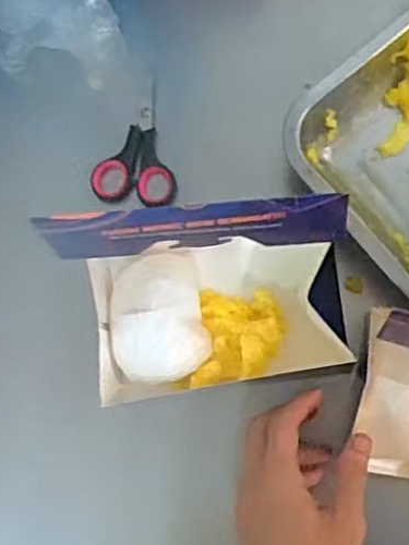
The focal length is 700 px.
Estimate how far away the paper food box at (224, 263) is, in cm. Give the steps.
Edges: (32, 225), (347, 198)
Actual size ≈ 20.9 cm
Apparent size = √((347 - 32)² + (225 - 198)²) = 316 px
Depth = focal length · actual size / apparent size = 700 · 20.9 / 316 = 46.3 cm
